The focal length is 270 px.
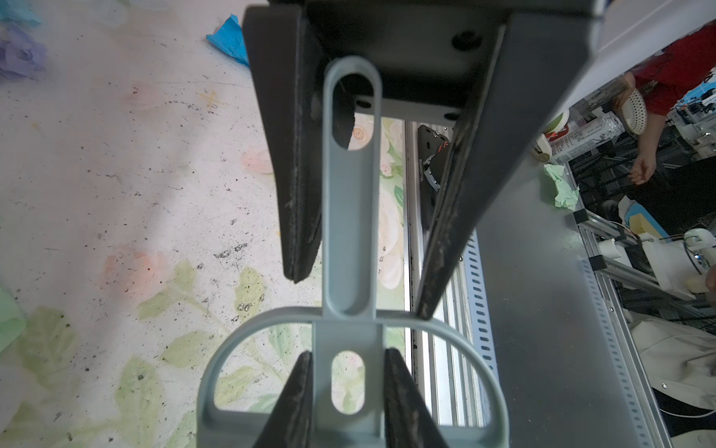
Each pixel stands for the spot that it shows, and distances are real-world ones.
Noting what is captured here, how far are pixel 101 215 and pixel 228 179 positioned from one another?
10.8 centimetres

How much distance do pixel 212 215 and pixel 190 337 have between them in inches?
4.13

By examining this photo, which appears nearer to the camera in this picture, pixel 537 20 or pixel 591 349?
pixel 537 20

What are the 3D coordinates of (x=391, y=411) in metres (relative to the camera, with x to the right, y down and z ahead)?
(0.009, 0.048, 0.076)

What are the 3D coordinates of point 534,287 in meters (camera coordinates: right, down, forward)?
(0.312, 0.104, 0.489)

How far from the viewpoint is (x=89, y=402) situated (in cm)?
18.3

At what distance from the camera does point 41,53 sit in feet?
0.766

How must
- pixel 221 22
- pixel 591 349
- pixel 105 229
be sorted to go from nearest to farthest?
pixel 105 229 < pixel 221 22 < pixel 591 349

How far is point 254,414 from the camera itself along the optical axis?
9.6 cm

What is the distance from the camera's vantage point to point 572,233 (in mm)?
638

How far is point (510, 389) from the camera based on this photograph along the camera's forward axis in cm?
37.7

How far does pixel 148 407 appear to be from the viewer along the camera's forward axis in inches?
7.75

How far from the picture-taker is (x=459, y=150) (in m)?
0.076

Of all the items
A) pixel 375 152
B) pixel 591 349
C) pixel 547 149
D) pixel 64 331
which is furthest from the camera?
pixel 547 149

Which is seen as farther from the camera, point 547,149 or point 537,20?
point 547,149

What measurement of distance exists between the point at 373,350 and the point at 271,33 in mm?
98

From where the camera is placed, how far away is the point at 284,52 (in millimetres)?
76

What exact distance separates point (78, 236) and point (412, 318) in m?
0.272

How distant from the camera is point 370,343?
0.092 m

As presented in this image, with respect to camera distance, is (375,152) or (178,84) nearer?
(375,152)

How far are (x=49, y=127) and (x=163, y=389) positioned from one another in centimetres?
23.2

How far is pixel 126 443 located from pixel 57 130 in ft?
0.809

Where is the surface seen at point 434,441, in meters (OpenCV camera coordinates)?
(0.016, 0.043, 0.059)
